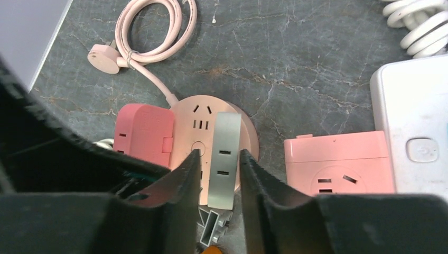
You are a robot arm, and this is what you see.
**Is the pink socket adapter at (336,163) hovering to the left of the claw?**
no

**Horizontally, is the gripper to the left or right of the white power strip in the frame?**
left

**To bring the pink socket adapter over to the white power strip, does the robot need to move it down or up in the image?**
up

